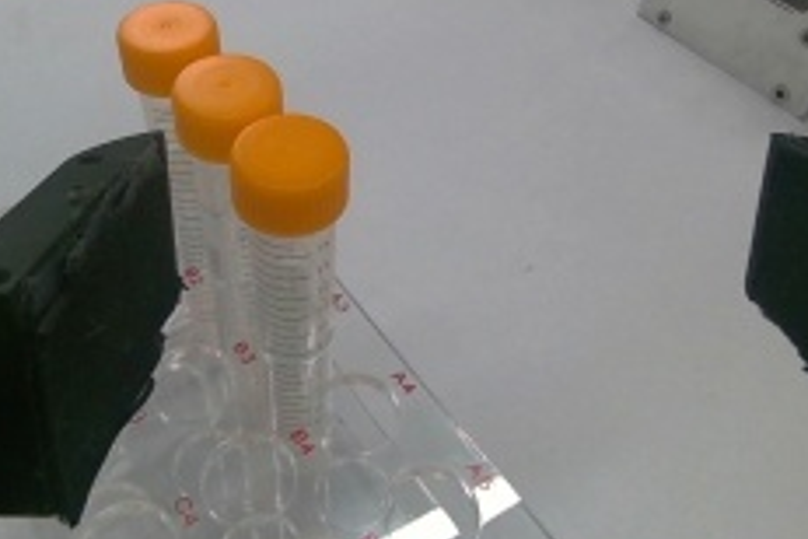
breadth of the orange cap at [288, 155] = 2 cm
